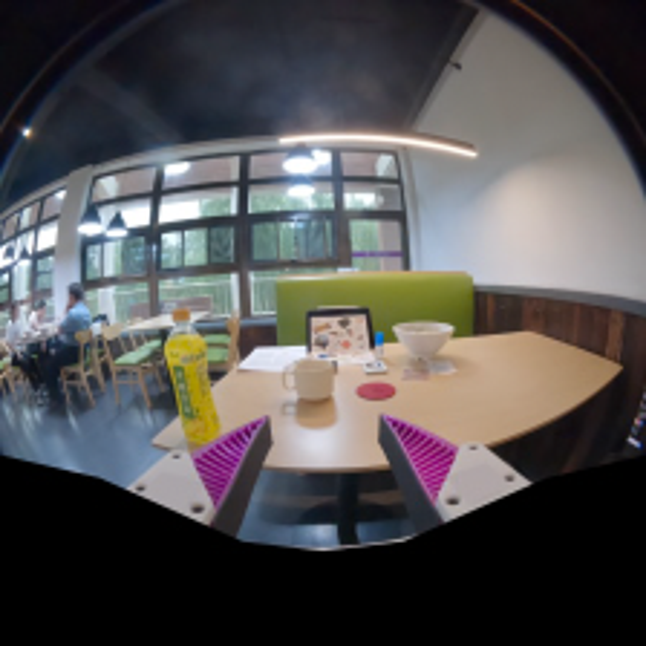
Need depth of the white cup at pixel [310, 376] from the camera. Roughly is fine. Spell it out. Answer: Fifty centimetres
Could you check which is nearer to the camera, the green sofa at pixel [376, 298] or the spot at [416, 422]? Answer: The spot at [416, 422]
I'd like the distance from the camera to the red coaster at pixel [376, 390]. Roughly is fine. Spell it out. Answer: Fifty-five centimetres
